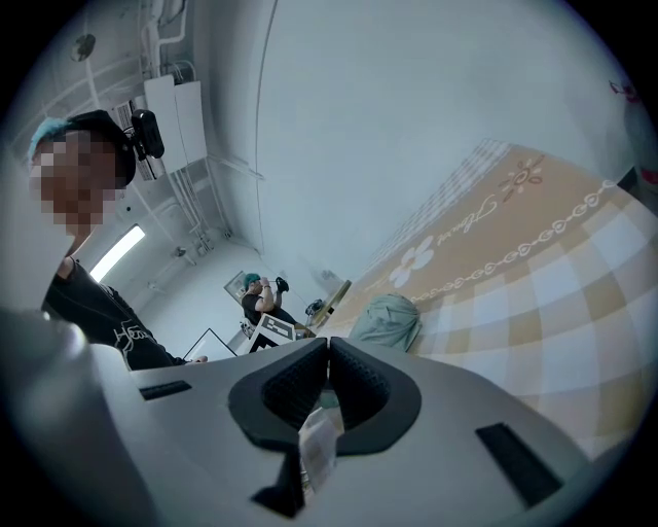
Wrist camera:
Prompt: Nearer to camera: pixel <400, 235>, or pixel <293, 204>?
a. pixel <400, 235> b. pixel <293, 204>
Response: a.

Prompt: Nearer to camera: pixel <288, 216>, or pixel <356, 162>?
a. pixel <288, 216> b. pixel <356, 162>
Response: b.

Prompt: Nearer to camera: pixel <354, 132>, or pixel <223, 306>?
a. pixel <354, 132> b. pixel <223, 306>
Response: a.

